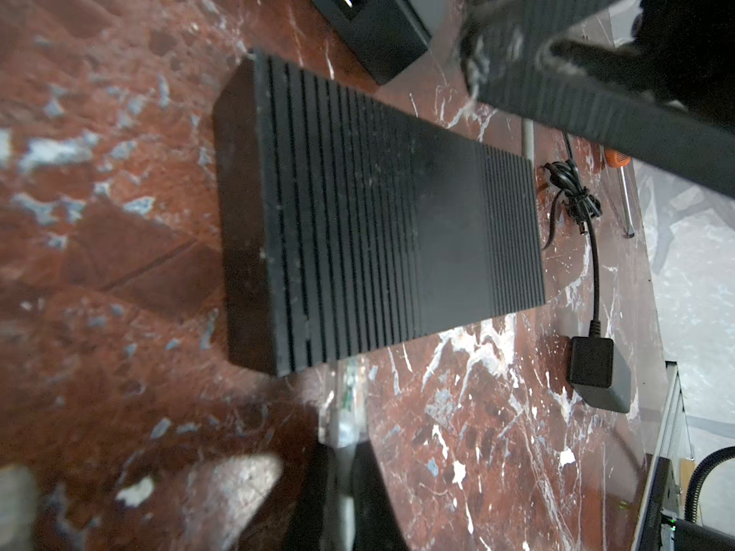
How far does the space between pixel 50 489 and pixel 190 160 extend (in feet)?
0.239

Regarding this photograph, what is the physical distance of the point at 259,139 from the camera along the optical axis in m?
0.063

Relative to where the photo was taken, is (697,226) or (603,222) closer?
(603,222)

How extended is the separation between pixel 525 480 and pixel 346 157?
0.652ft

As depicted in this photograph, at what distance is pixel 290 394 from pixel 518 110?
0.307ft

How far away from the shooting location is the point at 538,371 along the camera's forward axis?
0.209 m

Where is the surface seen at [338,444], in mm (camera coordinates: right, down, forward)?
(-8, 42, 82)

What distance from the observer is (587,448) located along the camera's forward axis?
0.256m

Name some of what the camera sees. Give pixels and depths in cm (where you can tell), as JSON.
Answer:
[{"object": "black power adapter", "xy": [597, 373], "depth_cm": 22.9}, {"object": "screwdriver", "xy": [618, 159]}]

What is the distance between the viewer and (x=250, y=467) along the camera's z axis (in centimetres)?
8.2

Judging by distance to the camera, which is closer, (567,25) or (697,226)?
(567,25)

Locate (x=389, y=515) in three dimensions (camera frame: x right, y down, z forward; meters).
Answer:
(0.004, 0.046, 0.064)

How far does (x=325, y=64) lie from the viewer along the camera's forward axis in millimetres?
112

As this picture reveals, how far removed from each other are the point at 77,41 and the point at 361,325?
89mm

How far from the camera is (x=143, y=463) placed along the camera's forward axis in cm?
6.6

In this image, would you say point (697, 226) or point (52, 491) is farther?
point (697, 226)

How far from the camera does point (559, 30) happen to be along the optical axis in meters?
0.066

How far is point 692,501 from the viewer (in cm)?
40.4
